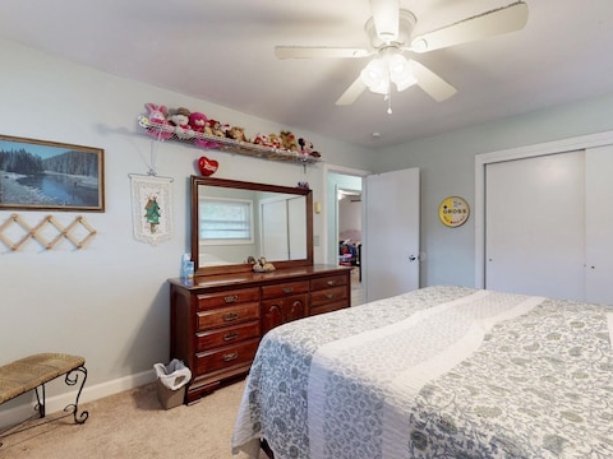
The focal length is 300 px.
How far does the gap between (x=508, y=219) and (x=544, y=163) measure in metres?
0.62

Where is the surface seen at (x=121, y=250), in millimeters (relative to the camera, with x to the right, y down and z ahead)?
(-1388, 159, 2369)

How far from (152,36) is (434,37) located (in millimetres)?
1622

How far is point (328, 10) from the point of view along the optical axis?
1575 mm

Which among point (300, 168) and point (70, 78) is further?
point (300, 168)

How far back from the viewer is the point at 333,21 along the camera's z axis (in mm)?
1651

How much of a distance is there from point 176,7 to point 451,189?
3.08 metres

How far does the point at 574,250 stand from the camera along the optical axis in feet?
8.73

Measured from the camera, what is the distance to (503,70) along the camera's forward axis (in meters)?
2.11

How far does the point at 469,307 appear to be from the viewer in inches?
67.2

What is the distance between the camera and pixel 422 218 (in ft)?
12.2

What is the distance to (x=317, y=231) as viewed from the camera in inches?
141

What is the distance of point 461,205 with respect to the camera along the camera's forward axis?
3.34m

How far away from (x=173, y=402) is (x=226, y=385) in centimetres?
40

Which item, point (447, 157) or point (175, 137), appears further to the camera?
point (447, 157)

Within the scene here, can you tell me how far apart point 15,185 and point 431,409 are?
102 inches

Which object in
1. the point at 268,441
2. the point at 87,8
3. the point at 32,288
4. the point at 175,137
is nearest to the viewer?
the point at 268,441

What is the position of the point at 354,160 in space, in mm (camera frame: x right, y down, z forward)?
(660, -935, 4016)

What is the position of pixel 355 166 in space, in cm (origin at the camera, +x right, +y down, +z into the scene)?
(68, -85, 403)

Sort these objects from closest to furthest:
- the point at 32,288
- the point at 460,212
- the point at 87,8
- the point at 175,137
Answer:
the point at 87,8
the point at 32,288
the point at 175,137
the point at 460,212

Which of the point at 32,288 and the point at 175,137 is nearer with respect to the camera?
the point at 32,288

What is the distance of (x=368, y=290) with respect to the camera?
4207 millimetres

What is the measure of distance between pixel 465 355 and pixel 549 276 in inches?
96.2
